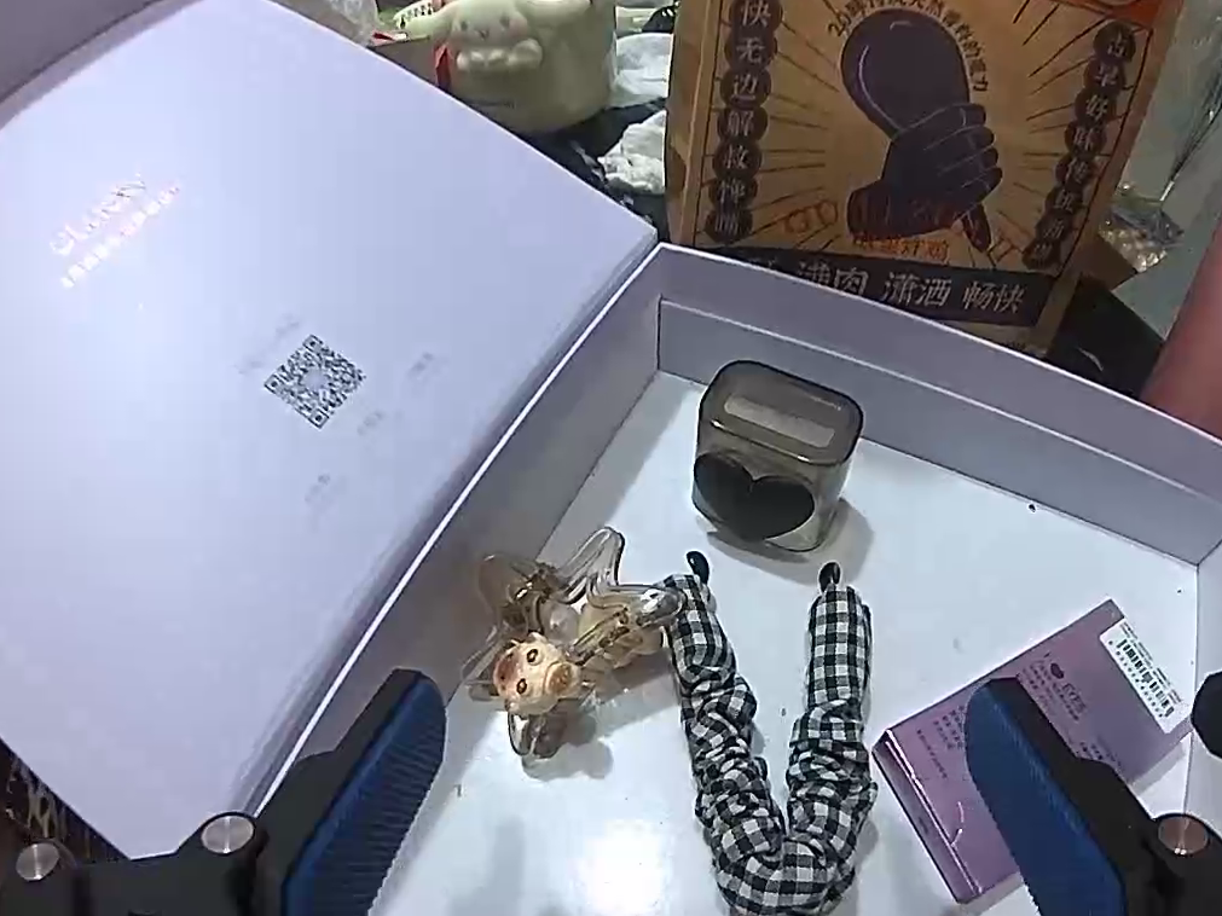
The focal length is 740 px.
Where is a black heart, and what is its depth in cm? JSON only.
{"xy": [777, 473], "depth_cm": 20.0}
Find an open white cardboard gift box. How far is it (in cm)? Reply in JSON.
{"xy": [955, 365], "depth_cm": 21.8}
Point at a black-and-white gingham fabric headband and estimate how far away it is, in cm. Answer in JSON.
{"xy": [833, 771], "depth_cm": 16.2}
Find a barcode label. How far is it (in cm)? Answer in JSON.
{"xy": [1147, 673], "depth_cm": 18.6}
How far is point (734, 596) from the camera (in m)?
0.22
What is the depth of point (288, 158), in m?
0.18
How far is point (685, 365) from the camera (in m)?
0.26
